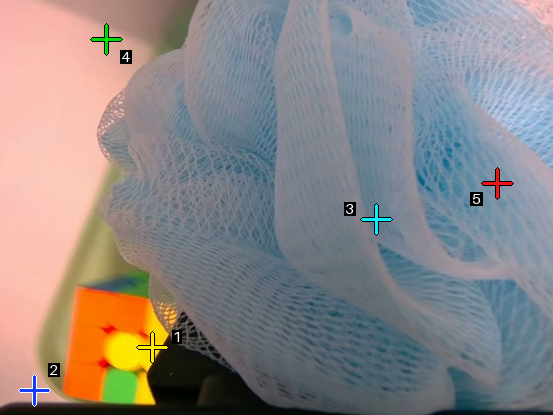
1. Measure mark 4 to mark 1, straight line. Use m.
0.197 metres.
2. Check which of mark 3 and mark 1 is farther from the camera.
Mark 1.
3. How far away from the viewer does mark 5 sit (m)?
0.057 metres.
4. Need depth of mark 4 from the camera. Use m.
0.255 metres.
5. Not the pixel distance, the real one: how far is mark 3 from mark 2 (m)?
0.291 metres.
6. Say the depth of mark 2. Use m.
0.259 metres.
